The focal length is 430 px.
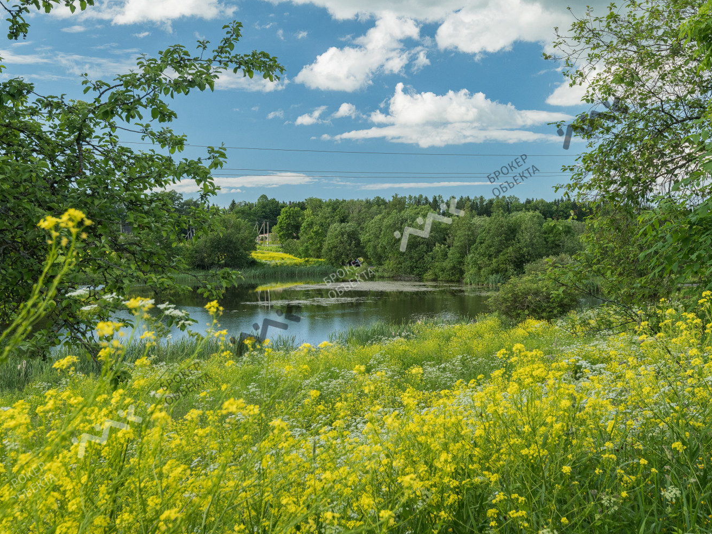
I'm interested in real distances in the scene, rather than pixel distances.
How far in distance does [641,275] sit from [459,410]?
18.2 feet

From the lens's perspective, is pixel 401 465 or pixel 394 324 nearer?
pixel 401 465

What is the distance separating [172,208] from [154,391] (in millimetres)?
2364

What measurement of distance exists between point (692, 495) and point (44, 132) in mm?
5631

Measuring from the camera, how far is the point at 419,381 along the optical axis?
18.9 feet

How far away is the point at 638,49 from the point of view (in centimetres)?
676

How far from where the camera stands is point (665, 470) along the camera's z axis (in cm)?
211

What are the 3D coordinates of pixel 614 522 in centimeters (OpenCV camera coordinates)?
(108, 107, 178)

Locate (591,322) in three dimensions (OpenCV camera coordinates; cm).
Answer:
(443, 105, 795)

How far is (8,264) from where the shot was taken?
348 cm

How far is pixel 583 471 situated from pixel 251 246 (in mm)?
47173

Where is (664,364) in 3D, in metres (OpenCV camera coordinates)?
(2.19, 0.69, 2.98)

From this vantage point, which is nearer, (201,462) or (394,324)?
(201,462)

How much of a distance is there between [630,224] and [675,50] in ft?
9.08

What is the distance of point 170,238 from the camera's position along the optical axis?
421 cm

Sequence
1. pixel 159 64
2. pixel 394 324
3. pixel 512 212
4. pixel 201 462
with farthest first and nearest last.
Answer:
pixel 512 212, pixel 394 324, pixel 159 64, pixel 201 462

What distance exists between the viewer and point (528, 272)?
21.8 metres

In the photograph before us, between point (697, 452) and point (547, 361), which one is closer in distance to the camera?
point (697, 452)

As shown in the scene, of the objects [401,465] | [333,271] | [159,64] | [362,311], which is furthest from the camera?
[333,271]

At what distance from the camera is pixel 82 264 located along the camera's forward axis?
3.68 metres

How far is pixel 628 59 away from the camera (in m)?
6.91

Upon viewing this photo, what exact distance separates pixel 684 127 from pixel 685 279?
3646mm

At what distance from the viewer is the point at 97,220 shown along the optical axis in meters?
3.63
